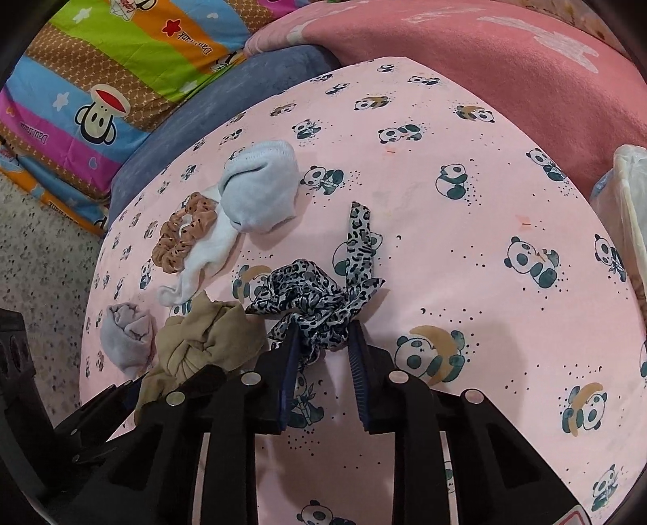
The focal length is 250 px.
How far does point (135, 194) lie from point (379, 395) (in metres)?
0.58

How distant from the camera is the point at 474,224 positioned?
0.399 feet

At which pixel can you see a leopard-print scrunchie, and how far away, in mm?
(311, 307), 124 mm

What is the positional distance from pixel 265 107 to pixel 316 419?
13.95 inches

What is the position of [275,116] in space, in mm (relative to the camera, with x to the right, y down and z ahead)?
(-59, -188, 256)

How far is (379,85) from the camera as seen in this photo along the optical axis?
8.51 inches

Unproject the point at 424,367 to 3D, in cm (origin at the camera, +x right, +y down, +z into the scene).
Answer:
(4.6, 4.4, 10.4)

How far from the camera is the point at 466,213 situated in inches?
4.96

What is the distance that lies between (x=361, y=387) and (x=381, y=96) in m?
0.26

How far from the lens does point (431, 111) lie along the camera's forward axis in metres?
0.17

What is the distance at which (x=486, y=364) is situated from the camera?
93 millimetres

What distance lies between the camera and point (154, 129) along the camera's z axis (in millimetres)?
605

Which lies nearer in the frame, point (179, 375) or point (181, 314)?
point (179, 375)

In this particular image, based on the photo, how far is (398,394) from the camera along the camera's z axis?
0.232ft

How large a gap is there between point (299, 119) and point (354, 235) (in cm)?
17.3

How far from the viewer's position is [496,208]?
0.392ft

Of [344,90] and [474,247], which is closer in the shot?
[474,247]

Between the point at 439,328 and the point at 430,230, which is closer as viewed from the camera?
the point at 439,328
